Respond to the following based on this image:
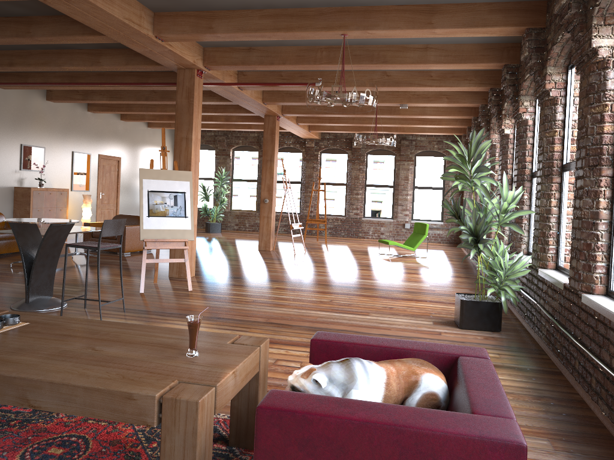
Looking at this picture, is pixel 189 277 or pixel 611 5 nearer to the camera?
pixel 611 5

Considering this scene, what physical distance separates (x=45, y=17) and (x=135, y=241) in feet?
16.1

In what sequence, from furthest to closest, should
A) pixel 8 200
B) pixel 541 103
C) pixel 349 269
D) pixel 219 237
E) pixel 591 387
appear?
pixel 219 237 > pixel 8 200 > pixel 349 269 > pixel 541 103 > pixel 591 387

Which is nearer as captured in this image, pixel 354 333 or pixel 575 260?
pixel 575 260

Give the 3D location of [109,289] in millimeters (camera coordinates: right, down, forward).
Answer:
(-2506, 1068, 6736)

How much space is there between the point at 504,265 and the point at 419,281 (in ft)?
10.3

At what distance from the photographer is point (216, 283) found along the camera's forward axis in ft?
24.9

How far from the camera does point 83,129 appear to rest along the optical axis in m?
12.9

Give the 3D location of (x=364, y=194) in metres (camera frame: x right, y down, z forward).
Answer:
(1.81, -0.33, 16.62)

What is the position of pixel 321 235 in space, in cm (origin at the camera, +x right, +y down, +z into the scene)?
(44, 94, 1677)

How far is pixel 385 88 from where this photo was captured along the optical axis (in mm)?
8699

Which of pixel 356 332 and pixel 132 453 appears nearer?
pixel 132 453

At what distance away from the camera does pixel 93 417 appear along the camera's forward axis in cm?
201

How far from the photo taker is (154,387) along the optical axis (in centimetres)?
203

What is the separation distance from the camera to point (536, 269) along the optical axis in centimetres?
545

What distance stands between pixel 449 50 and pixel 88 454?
622cm

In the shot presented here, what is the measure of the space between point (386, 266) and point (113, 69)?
5973mm

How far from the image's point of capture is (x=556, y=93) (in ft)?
17.2

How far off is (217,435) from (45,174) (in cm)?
1056

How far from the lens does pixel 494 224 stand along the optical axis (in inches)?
226

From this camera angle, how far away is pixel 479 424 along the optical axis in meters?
1.71

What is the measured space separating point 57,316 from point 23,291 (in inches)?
152

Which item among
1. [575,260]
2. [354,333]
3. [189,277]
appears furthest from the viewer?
[189,277]
